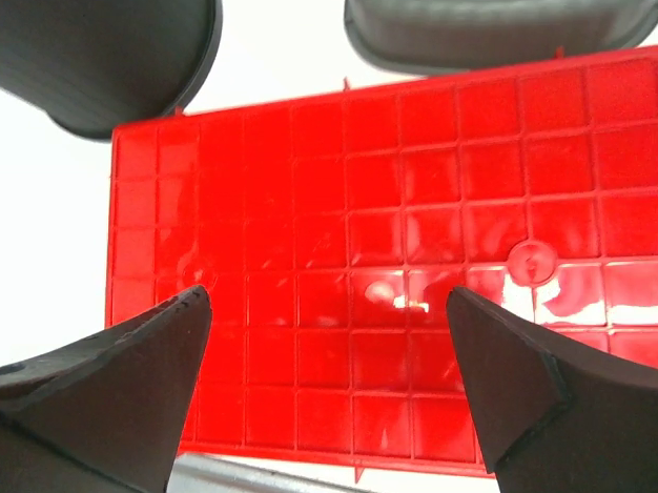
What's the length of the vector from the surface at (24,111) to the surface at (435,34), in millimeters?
471 millimeters
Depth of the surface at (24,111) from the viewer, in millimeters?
479 millimeters
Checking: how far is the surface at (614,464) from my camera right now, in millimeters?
64 millimeters
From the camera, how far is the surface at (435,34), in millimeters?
301 millimeters
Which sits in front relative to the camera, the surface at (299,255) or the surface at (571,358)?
the surface at (571,358)
